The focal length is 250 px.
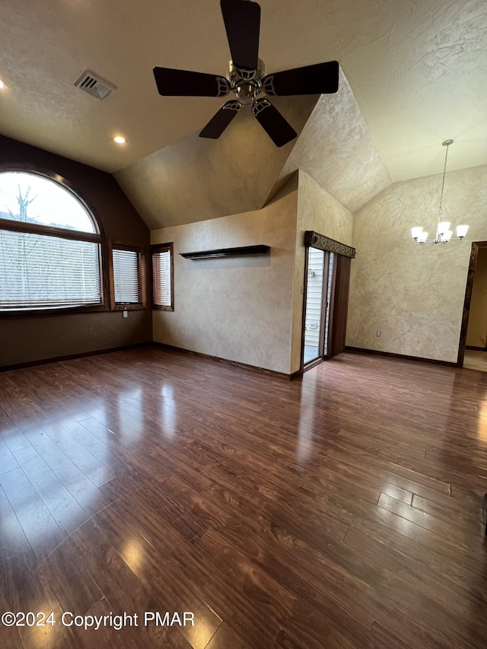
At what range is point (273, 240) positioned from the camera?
389 centimetres

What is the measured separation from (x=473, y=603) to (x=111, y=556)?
5.70 ft

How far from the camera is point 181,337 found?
5512 millimetres

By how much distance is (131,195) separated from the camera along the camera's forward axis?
523 centimetres

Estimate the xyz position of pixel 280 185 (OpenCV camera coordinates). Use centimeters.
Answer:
(54, -203, 365)

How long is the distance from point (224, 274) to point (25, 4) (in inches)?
132

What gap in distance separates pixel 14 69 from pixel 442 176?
6290mm

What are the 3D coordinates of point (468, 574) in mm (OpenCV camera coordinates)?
(1128, 1252, 1254)

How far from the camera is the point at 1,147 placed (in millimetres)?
3789

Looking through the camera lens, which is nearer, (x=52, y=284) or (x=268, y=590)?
(x=268, y=590)

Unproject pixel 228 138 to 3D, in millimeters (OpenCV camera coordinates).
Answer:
(-199, -2485, 3346)

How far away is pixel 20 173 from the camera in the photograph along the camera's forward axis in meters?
4.03

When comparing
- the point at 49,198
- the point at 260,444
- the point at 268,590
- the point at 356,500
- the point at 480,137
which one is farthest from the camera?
the point at 49,198

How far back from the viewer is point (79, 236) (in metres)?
4.69

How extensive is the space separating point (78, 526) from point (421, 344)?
574 centimetres

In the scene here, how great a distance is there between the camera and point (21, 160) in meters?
3.98

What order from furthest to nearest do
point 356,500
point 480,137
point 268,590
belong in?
point 480,137, point 356,500, point 268,590

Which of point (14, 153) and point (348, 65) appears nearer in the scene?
point (348, 65)

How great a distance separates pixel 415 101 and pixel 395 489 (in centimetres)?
394

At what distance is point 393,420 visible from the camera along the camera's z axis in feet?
8.97

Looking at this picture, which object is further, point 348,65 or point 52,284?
point 52,284

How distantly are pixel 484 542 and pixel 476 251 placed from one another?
4765 millimetres

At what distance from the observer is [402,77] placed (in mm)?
2508
